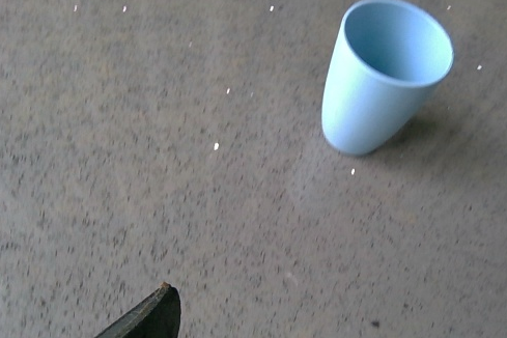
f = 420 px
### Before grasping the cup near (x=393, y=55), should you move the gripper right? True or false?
True

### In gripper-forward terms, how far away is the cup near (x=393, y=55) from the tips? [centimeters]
About 25.3 centimeters

